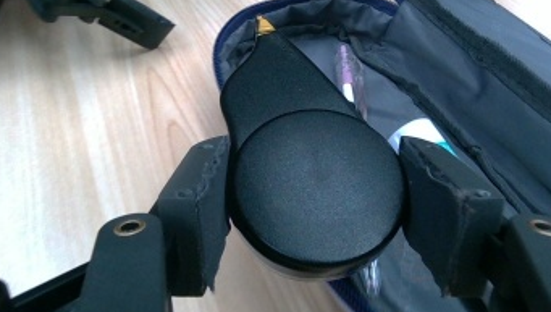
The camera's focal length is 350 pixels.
What's the depth to point (530, 156) (cm)? Roughly is fine.
Answer: About 16 centimeters
Which one is farther, camera-wise: point (340, 219) or the open pencil case located at (509, 101)?
Answer: The open pencil case located at (509, 101)
what depth is the slim purple pen located at (348, 76) at
In cm, please. Roughly is fine.
Answer: About 20 centimeters
Point (20, 152) is how far from the camera (cm)? Roughly is fine.
Answer: About 19 centimeters
Estimate how far from the lens point (34, 259) is. In cm, please. Roughly is fine.
Answer: About 16 centimeters
Quick one: point (458, 42) or point (542, 37), which is farther out from the camera?
Answer: Point (542, 37)
Give me the depth of point (485, 105). In cm, please. Roughly is fine.
Answer: About 17 centimeters
